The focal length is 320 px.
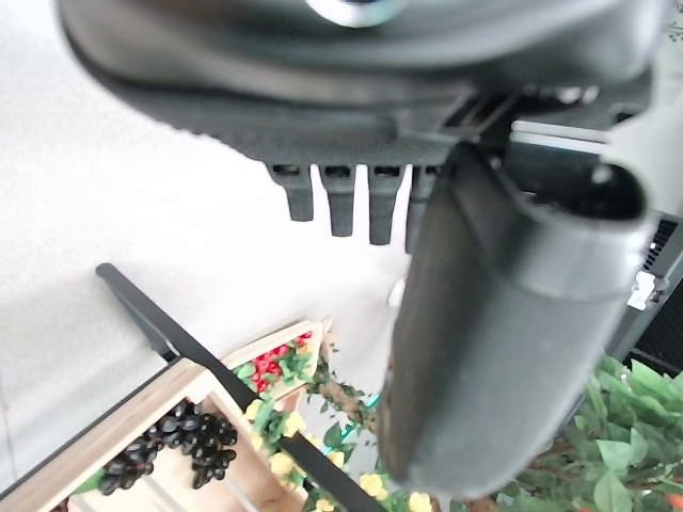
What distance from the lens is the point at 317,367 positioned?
139.5 centimetres

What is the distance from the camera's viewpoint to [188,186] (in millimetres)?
731

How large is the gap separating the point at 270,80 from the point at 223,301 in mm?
1000

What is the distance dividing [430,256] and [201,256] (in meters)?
0.880

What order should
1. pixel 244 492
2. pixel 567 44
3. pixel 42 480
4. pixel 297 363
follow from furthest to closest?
pixel 297 363, pixel 244 492, pixel 42 480, pixel 567 44

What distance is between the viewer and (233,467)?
1.887ft

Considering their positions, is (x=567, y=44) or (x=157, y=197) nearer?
(x=567, y=44)

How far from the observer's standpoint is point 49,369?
646mm

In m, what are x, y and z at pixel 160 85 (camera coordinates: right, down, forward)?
(-0.031, -0.029, 0.052)

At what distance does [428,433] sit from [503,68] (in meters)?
0.066

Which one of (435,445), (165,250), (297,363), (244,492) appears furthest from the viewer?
(297,363)

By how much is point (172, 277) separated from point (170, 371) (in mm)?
382

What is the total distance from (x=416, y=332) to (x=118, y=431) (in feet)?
1.606

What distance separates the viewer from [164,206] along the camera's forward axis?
0.706 metres

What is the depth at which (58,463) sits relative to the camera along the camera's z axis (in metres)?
0.385

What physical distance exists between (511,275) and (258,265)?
102.5 cm

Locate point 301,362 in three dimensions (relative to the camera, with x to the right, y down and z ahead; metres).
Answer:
(-0.213, 0.369, 1.239)

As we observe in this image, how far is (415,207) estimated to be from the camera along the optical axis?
4.96 inches

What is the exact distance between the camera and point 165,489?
516 millimetres

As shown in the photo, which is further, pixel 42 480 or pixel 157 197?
pixel 157 197

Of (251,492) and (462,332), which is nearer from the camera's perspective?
(462,332)

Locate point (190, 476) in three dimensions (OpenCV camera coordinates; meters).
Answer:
(-0.280, 0.354, 0.541)

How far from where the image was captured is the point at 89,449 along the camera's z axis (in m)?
0.384
